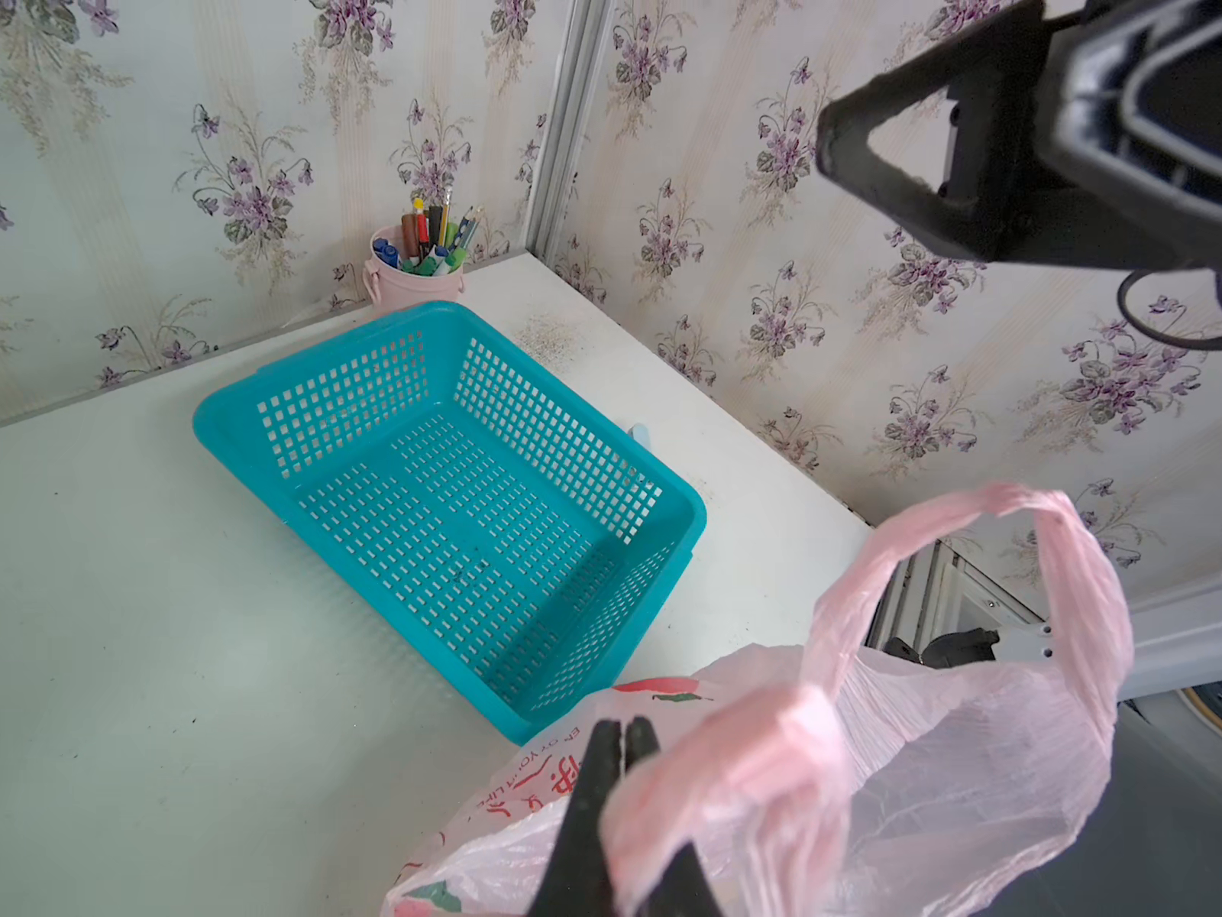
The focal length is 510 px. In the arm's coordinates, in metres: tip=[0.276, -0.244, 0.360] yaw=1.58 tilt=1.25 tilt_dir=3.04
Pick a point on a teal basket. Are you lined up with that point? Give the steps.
Teal basket: pixel (493, 513)
Spot straight below the gripper: (458, 912)
Error right in the image ~ -0.027 m, ignoring height (the point only appears right of the landing spot because of the viewpoint)
Error up in the image ~ 0.289 m
Image right, in the arm's axes = (cos(yaw), sin(yaw)) = (cos(1.58), sin(1.58)) = (-0.009, 1.000)
Image up, in the arm's axes = (-sin(yaw), cos(yaw)) = (-1.000, -0.009)
Move = error right * image right + error up * image up = -0.027 * (-0.009, 1.000) + 0.289 * (-1.000, -0.009) = (-0.289, -0.030) m
New position = tip + move = (0.276, -0.244) + (-0.289, -0.030) = (-0.013, -0.274) m
Distance to move = sqrt((-0.289)**2 + (-0.030)**2) = 0.291 m
Lined up (within 0.02 m)? 0.291 >= 0.02, so no
